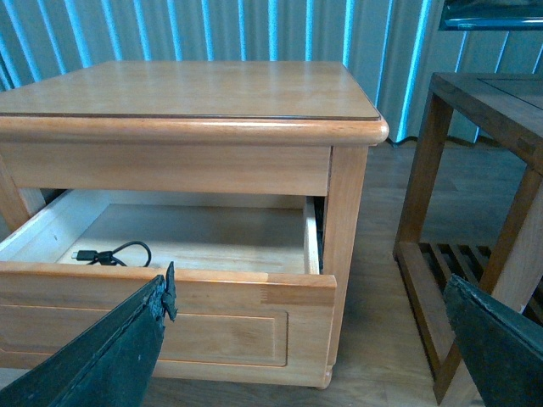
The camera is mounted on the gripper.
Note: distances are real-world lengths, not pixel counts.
how far point [58, 222] from point [131, 27]
Tell me briefly.
Estimated: 1395 mm.
distance camera point [20, 21]
Answer in a sentence.
It's about 1528 mm away.
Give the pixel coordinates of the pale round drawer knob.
This photo doesn't show any pale round drawer knob.
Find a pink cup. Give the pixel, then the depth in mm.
There isn't a pink cup in this view.
Which is at less depth: point [48, 311] or the darker wooden stand? Answer in a sentence.
That would be point [48, 311].
Point to the drawer, then give the depth in mm.
[255, 292], 276 mm
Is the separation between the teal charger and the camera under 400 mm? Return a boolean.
I can't see the teal charger here.
